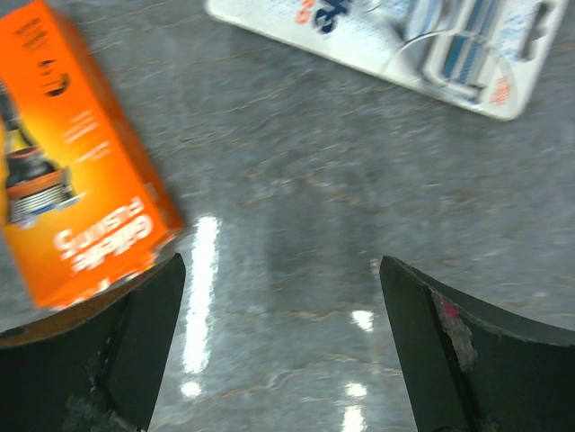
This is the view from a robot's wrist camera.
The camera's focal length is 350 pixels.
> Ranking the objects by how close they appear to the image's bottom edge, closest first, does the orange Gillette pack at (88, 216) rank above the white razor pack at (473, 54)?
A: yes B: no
A
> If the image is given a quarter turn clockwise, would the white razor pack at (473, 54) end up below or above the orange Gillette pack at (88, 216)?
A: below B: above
A
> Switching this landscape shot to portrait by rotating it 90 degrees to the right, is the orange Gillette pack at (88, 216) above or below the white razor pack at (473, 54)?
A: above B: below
A
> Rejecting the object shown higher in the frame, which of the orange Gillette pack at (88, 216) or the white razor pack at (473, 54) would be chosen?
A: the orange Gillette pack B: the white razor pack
A
